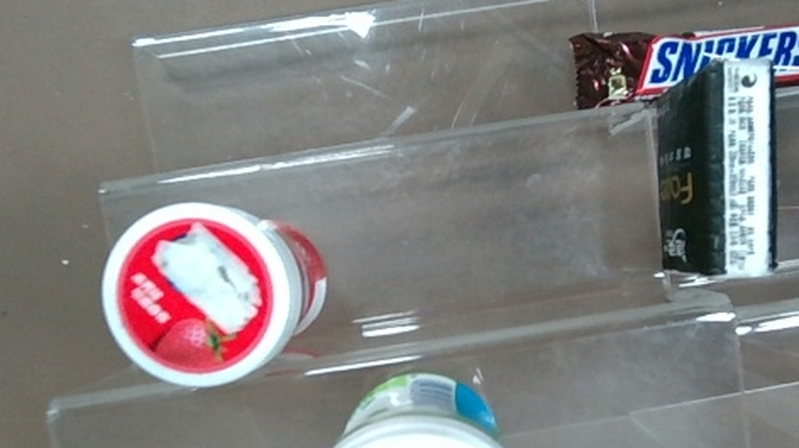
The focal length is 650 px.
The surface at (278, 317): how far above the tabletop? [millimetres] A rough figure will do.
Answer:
~173 mm
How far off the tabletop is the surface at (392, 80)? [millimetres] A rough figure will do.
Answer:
~0 mm
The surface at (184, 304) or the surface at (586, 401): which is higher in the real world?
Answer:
the surface at (184, 304)
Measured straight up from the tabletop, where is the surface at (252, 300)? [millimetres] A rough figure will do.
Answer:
~172 mm
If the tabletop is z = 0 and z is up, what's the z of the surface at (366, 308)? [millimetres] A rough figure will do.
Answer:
~33 mm
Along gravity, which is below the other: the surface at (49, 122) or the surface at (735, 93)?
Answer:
the surface at (49, 122)
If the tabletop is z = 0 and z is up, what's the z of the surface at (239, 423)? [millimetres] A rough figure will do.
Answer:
~149 mm
